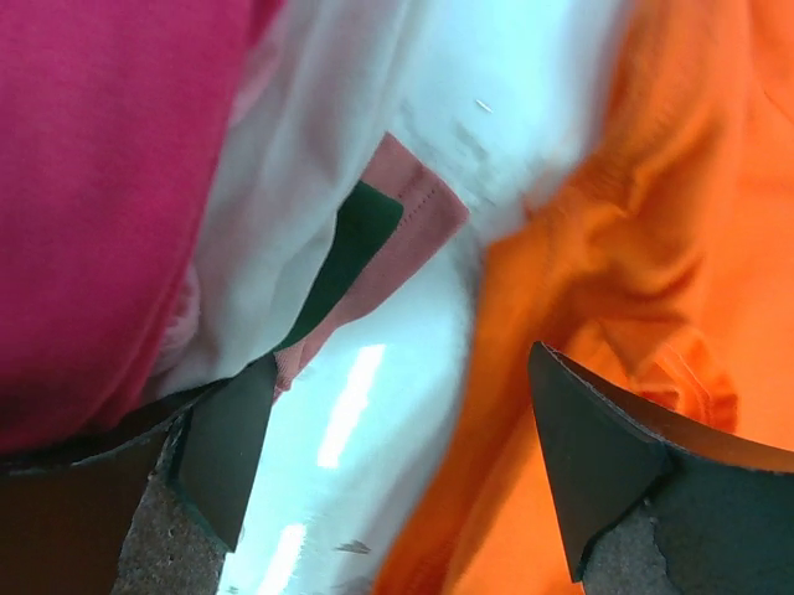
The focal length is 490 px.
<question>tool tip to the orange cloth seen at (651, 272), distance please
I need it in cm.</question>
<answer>8.2 cm</answer>
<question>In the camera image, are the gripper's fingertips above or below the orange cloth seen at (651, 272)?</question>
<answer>below</answer>
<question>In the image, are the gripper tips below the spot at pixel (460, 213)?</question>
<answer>yes</answer>
